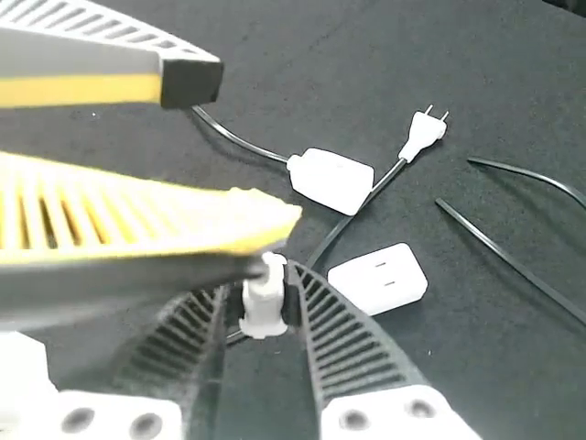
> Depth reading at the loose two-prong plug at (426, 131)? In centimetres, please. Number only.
29.4
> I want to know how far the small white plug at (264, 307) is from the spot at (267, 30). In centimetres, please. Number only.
32.4
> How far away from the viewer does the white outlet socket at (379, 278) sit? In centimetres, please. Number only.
22.9
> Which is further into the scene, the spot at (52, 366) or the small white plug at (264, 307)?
spot at (52, 366)
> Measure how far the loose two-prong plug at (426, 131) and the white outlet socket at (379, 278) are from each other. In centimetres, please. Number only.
12.3
